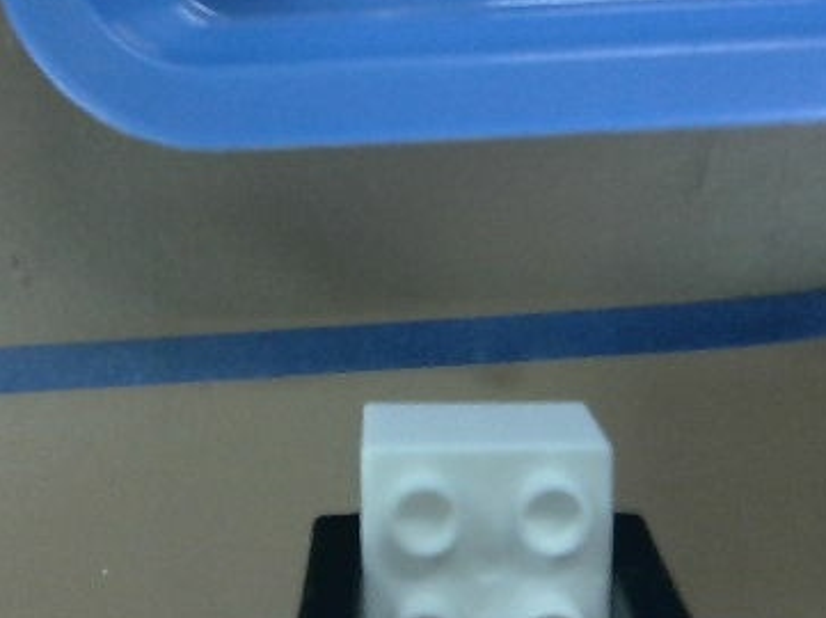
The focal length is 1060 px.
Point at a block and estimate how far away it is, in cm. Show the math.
Position in the image: (483, 495)
Opposite edges: (362, 543), (609, 543)
Apparent size = 609 − 362 = 247 px
Physical size ≈ 3.3 cm
Distance from the camera = focal length × physical size / apparent size = 1060 × 3.3 / 247 = 14.2 cm
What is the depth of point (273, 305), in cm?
22.3
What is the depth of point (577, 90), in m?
0.19
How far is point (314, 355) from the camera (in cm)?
22.4
